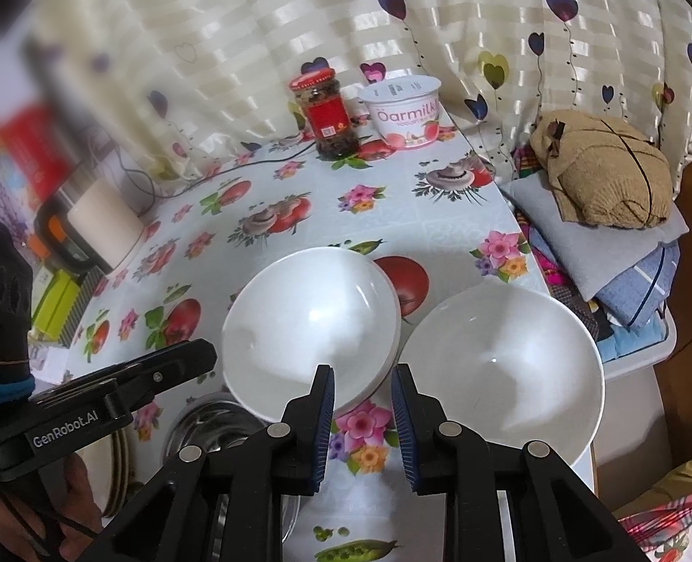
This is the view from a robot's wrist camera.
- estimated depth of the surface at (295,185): 15.8 inches
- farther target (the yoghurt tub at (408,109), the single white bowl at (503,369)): the yoghurt tub
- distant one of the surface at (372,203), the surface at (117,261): the surface at (117,261)
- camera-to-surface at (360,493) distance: 6.0 inches
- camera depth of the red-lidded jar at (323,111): 13.7 inches
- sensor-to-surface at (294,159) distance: 18.2 inches
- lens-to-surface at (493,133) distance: 17.5 inches
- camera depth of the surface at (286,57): 14.6 inches
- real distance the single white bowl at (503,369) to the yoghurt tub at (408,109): 12.4 inches
